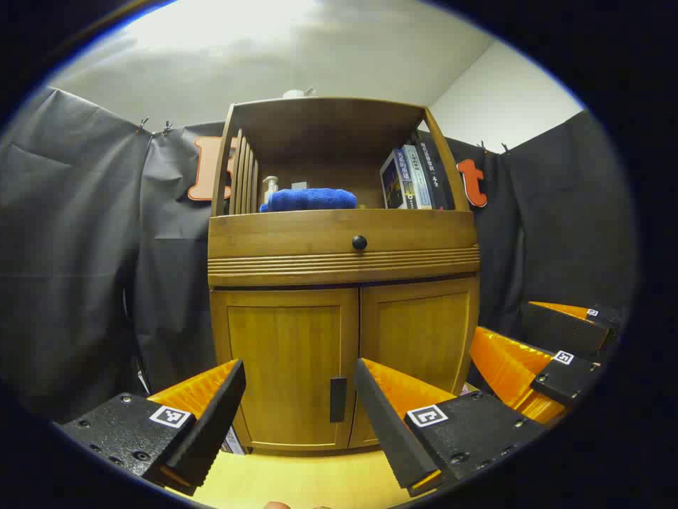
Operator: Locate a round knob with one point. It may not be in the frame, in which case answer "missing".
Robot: [359, 242]
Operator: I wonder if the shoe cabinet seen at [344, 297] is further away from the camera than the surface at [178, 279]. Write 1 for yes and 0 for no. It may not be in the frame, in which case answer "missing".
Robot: 0
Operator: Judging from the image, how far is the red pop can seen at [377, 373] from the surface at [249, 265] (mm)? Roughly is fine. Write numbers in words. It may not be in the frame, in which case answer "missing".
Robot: missing
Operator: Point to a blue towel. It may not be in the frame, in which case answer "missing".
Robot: [308, 199]
